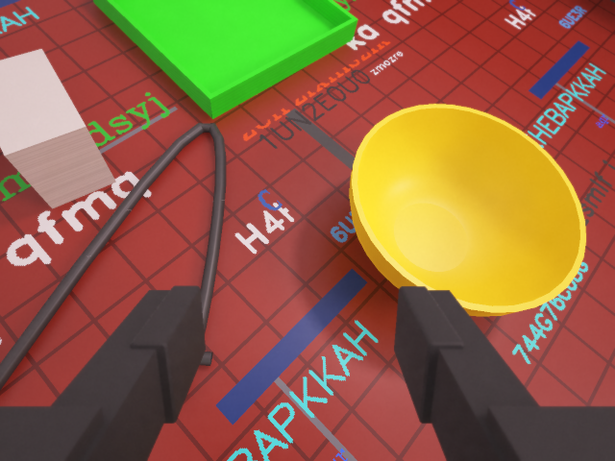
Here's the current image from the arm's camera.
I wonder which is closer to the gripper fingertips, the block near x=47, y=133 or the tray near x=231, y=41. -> block
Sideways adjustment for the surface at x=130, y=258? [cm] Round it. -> left by 10
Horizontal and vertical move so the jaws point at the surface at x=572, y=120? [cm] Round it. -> right by 22, up by 5
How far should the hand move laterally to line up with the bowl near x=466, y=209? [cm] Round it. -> right by 11
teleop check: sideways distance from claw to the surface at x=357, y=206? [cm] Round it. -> right by 3
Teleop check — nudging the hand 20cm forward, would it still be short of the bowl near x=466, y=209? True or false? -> false
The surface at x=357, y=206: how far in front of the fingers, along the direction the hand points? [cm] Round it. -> 8
